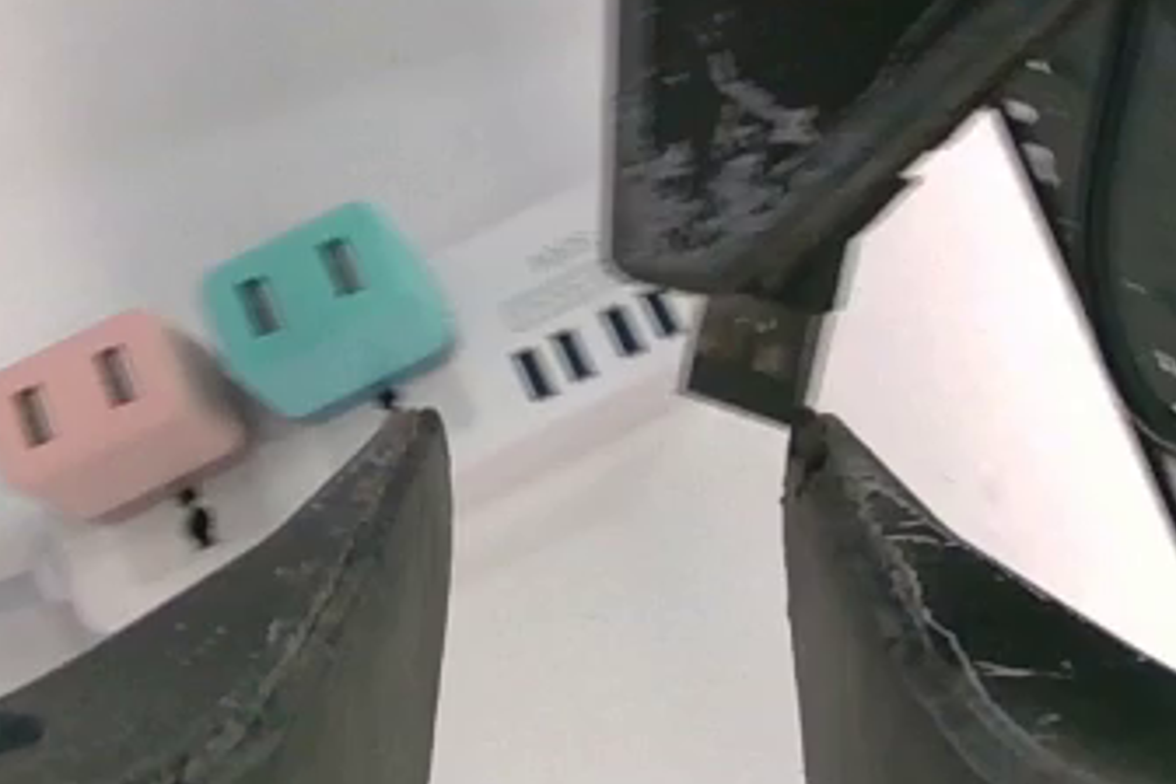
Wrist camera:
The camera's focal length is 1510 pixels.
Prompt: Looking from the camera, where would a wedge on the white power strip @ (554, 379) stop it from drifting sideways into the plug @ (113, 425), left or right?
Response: left

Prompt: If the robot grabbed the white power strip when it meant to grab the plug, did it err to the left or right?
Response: right

